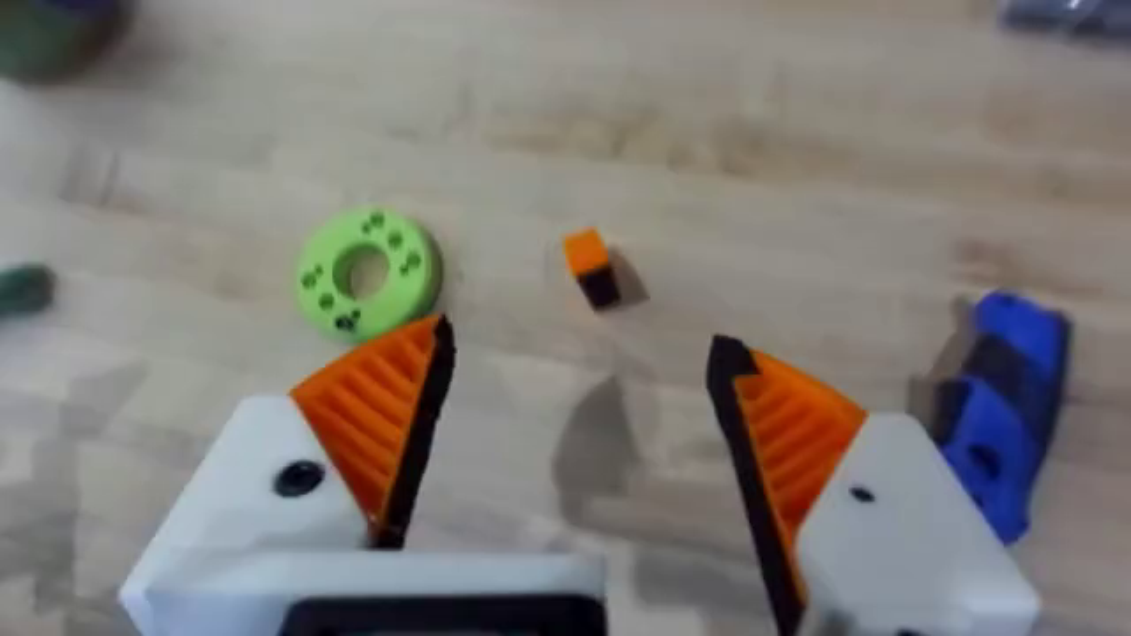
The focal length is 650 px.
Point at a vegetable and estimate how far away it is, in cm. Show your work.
Position in the image: (22, 288)
Edges: (28, 262), (28, 315)
Span in the image = 315 − 262 = 53 px
Actual span ≈ 3.7 cm
Distance = focal length × actual span ÷ span in the image = 650 × 3.7 ÷ 53 = 45.4 cm
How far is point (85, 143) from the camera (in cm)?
47.9
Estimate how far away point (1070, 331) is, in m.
0.321
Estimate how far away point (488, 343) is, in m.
0.395
